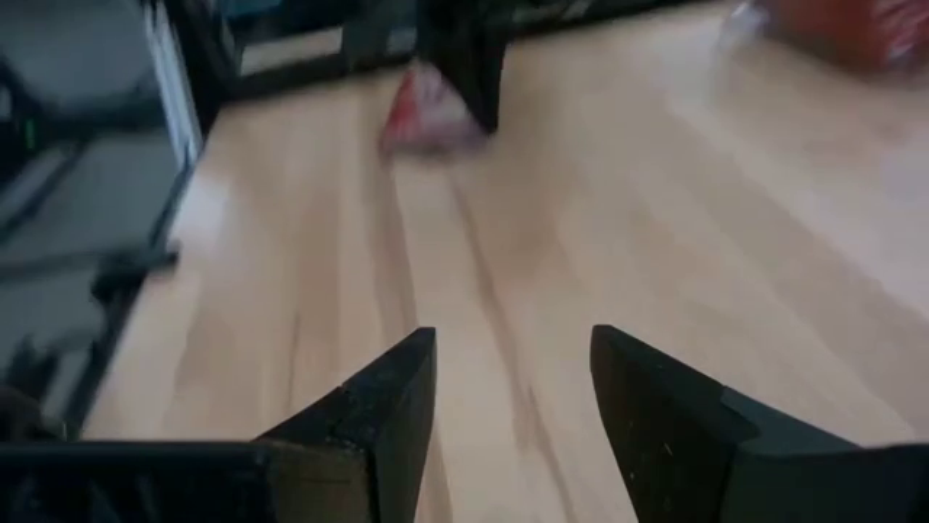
fingertip-to-popcorn bag seen at <865, 34> distance	43.4cm
